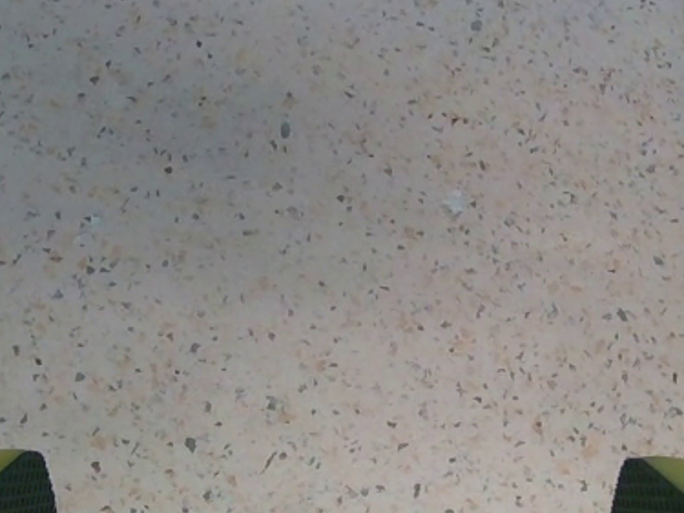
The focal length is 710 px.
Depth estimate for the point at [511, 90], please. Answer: 262 mm or so.
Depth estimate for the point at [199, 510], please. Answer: 214 mm or so.
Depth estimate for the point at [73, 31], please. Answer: 228 mm or so.
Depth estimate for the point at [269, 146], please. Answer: 237 mm or so.
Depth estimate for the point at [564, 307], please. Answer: 253 mm or so.
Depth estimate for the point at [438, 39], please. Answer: 259 mm or so.
